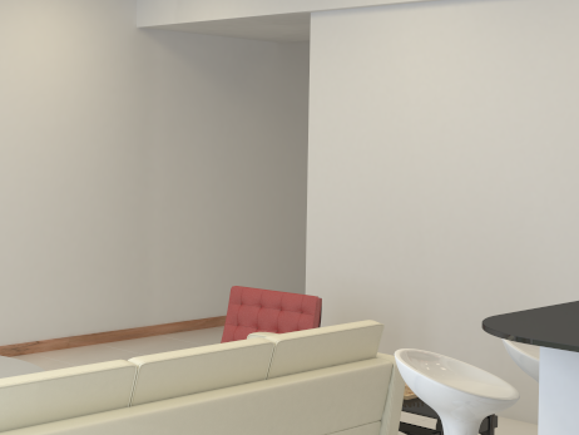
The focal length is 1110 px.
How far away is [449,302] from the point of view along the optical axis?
305 inches

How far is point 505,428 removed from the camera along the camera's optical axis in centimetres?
724

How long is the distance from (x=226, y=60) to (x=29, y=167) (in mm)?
2481

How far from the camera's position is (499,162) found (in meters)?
7.44

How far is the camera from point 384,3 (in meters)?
7.89

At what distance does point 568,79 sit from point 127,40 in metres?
4.06

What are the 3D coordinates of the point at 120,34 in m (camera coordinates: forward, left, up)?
(9.52, 1.46, 1.59)

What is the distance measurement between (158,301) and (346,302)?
2.35 m

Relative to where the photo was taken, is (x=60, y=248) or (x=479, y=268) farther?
(x=60, y=248)

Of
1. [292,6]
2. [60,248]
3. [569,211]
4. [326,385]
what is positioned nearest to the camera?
[326,385]

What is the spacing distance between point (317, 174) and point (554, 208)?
1.93 meters

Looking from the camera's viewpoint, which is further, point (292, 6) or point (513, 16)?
point (292, 6)

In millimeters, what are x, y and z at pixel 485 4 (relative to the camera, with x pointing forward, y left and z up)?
(7456, -1295, 1416)

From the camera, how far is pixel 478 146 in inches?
297

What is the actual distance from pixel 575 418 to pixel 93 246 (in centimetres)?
627

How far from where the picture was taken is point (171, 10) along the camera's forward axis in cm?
934

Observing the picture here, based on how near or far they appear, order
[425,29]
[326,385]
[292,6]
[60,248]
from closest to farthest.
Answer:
[326,385] < [425,29] < [292,6] < [60,248]

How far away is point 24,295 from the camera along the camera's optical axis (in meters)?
8.93

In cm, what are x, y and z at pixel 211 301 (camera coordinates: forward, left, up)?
(1056, 75, -79)

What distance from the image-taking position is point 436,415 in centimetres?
572

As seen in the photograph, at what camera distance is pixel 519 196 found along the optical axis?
24.2 ft

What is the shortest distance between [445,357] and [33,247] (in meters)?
5.37

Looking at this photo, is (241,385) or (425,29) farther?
(425,29)
